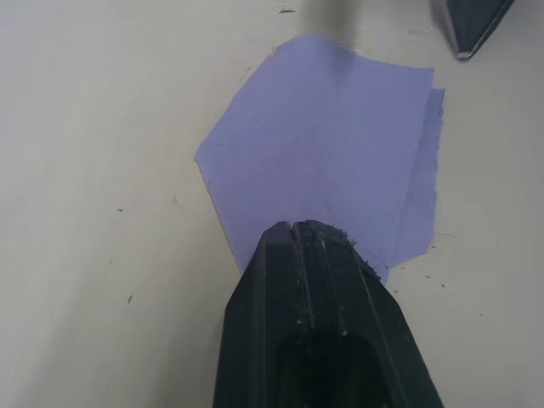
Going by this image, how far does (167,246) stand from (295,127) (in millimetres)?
60

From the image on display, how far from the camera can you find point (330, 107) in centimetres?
12.6

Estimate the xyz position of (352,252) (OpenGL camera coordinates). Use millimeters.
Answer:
(16, -10, -69)

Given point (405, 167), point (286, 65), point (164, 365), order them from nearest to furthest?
point (164, 365) → point (405, 167) → point (286, 65)

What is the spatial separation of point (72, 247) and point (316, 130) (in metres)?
0.090

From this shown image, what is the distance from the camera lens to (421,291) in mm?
94

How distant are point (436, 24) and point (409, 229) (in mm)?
118

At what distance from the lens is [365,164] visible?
0.364 ft

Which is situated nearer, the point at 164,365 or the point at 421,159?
the point at 164,365

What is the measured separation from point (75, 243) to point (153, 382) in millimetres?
52

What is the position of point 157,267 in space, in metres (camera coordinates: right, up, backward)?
(-0.034, -0.019, -0.100)

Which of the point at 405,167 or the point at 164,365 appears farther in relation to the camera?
the point at 405,167

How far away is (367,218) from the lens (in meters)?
0.101

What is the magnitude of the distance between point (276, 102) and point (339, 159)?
0.035 meters

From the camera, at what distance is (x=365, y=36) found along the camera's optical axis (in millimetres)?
154

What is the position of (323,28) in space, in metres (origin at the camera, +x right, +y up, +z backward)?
(0.024, 0.082, -0.156)

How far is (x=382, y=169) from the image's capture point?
0.360 ft

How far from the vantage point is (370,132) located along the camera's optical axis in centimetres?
11.8

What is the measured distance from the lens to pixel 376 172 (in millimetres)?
109

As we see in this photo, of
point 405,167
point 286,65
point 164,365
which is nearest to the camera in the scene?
point 164,365

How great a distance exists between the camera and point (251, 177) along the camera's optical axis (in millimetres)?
112

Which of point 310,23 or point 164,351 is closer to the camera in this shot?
point 164,351
